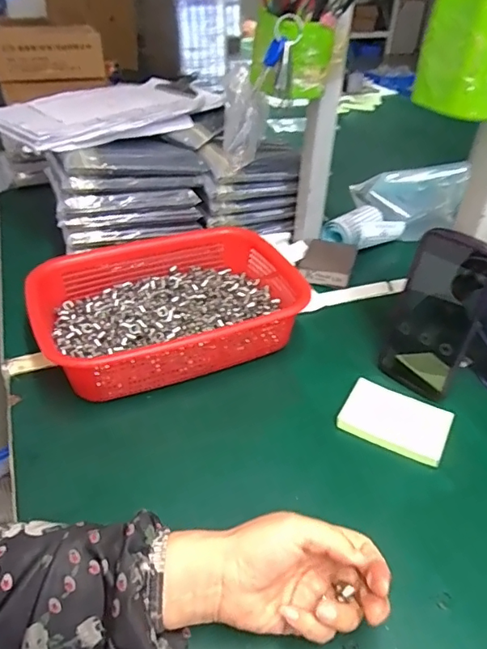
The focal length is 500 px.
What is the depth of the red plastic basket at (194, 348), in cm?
57.4
